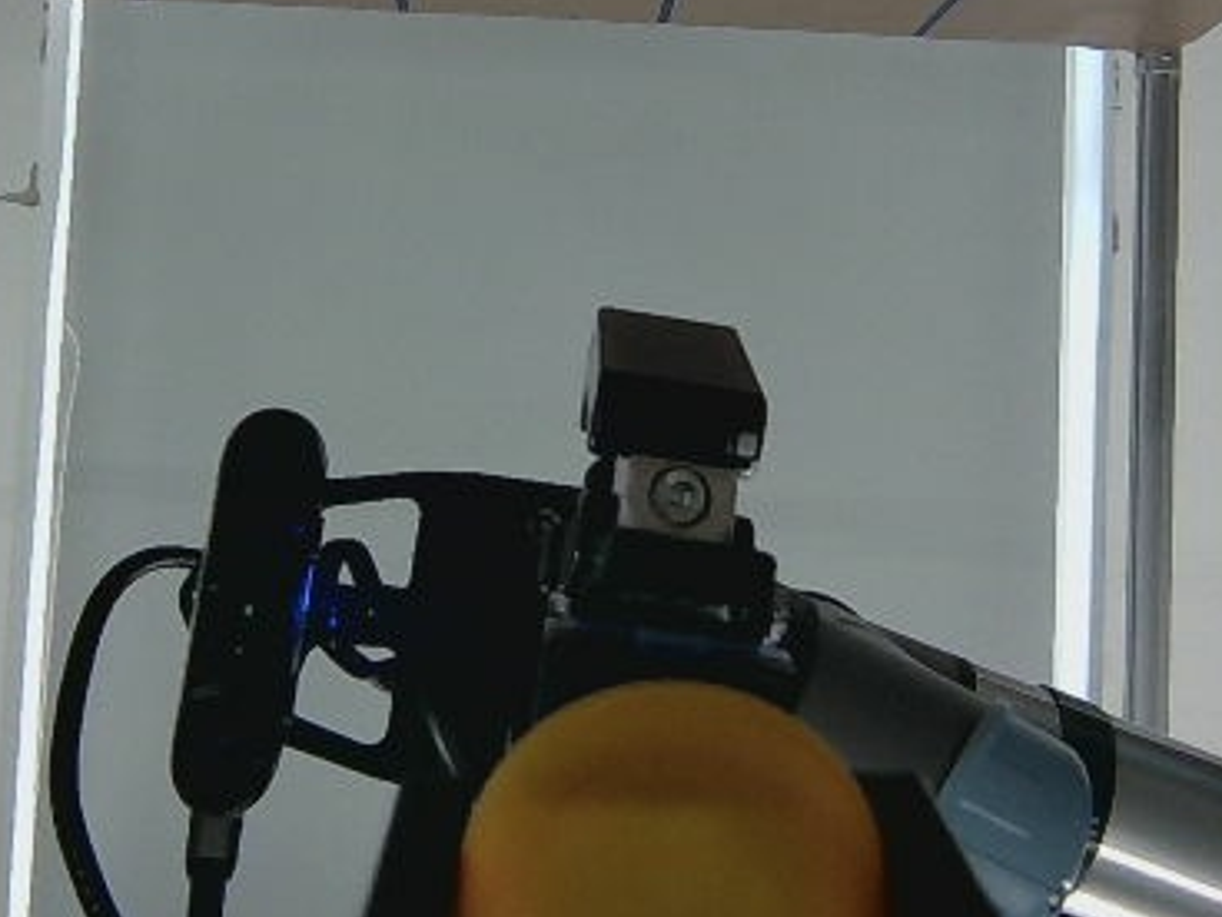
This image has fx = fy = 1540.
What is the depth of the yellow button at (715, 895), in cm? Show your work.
Real span ≈ 3.7 cm
Edge pixels: (463, 895), (881, 895)
Span in the image = 881 - 463 = 418 px
Distance from the camera = focal length * real span / span in the image = 1540 * 3.7 / 418 = 13.6 cm
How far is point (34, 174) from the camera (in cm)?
245.7
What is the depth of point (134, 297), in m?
2.454
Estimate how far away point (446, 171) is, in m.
2.457
